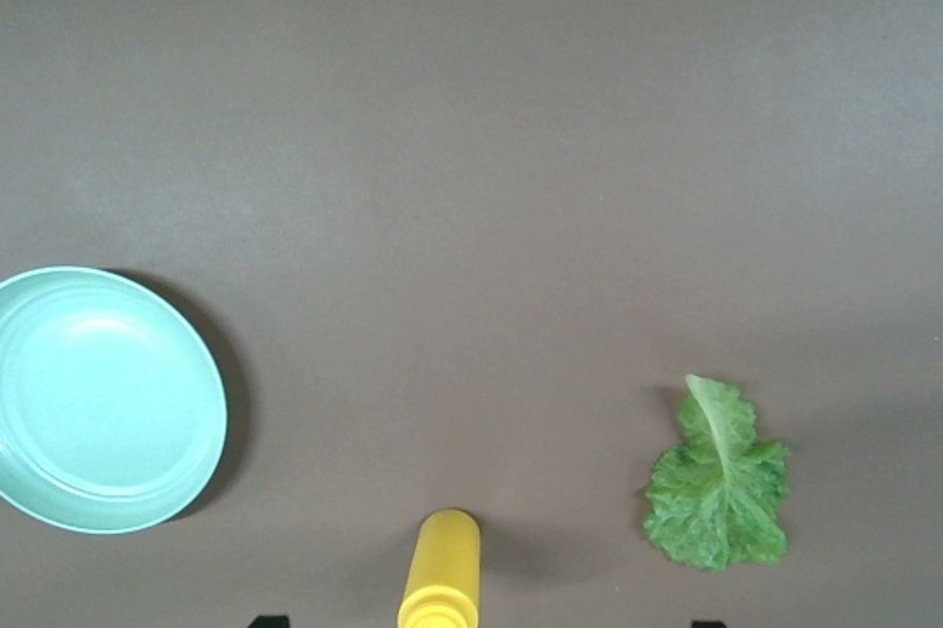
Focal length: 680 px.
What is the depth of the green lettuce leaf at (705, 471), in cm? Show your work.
Actual span ≈ 10.5 cm
Opposite edges: (652, 469), (785, 476)
Span in pixels = √((785 − 652)² + (476 − 469)²) = 133 px
Depth = focal length × actual span ÷ span in pixels = 680 × 10.5 ÷ 133 = 53.7 cm
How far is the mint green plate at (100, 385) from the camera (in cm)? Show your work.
Actual span ≈ 19.6 cm
Opposite edges: (102, 272), (102, 532)
Span in pixels = 532 − 272 = 260 px
Depth = focal length × actual span ÷ span in pixels = 680 × 19.6 ÷ 260 = 51.3 cm
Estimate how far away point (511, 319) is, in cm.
50.1
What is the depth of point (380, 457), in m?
0.523
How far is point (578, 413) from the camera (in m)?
0.518
